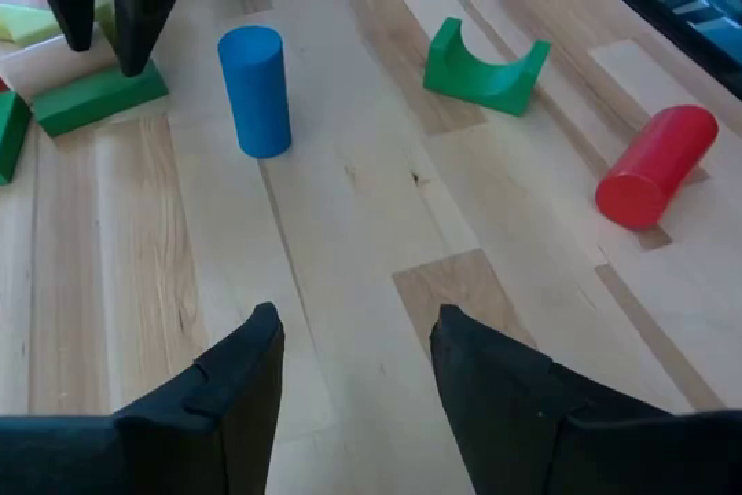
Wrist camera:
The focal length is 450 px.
### Which lies at a shorter distance from the camera: the red cylinder seen at (654, 165) or the green arch seen at (485, 66)? Answer in JSON.
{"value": "red cylinder"}

### How long does the red cylinder seen at (654, 165) measure from end to end in cm? Answer in JSON.
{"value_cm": 6.8}

### Depth estimate for the blue cylinder seen at (253, 88), please. Give it in cm. Answer in JSON.
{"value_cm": 20.5}

